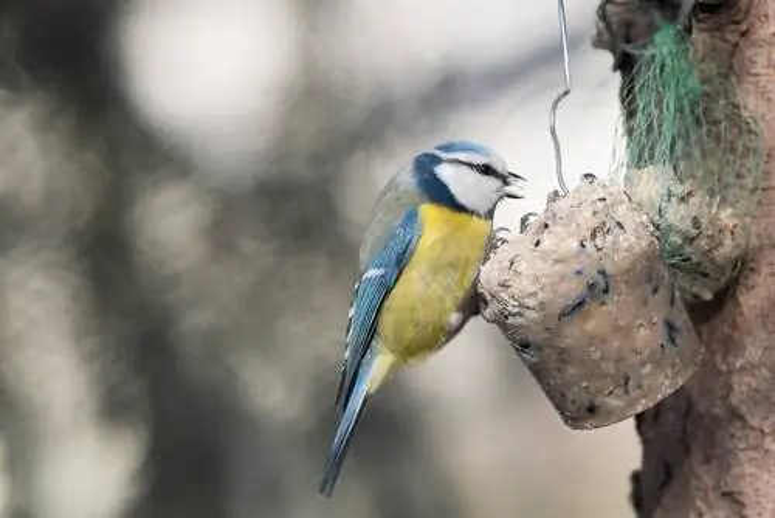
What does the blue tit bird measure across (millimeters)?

41 mm

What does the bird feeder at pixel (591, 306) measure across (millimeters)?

61 mm

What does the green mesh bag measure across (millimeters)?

45 mm

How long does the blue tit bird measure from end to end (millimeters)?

122 mm

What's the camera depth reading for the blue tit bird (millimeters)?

519 mm

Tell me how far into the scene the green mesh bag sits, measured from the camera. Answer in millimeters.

494 mm

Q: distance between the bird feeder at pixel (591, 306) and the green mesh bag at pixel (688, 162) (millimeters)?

85 mm

